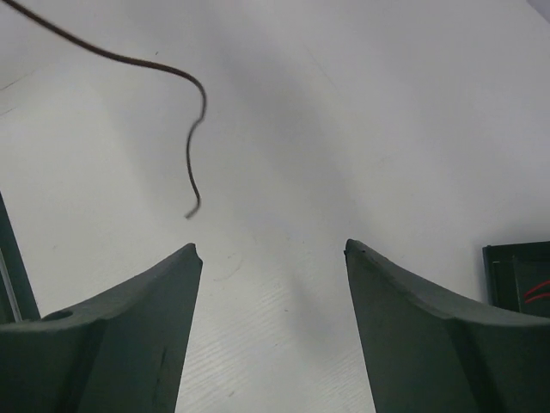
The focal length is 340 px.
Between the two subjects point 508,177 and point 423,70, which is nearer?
point 508,177

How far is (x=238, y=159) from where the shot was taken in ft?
1.332

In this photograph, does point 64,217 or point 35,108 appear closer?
point 64,217

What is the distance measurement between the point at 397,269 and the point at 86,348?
0.285 feet

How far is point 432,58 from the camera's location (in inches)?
15.91

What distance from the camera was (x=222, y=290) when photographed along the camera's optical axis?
1.217 ft

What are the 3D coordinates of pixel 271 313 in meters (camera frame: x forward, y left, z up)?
(0.358, 0.005, -0.109)

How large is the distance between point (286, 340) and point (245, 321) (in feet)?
0.158

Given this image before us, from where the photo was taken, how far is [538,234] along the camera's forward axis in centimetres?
34.2

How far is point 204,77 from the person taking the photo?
44.0 cm

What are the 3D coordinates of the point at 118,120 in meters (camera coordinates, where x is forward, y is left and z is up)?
(0.443, 0.210, 0.121)

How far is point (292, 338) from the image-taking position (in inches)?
13.75

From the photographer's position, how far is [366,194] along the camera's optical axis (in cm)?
37.6

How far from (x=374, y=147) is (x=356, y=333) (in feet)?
0.676

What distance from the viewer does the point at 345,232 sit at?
1.209 feet

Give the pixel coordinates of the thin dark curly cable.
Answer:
(188, 151)

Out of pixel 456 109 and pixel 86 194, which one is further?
pixel 86 194

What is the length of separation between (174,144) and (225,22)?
7.41 inches
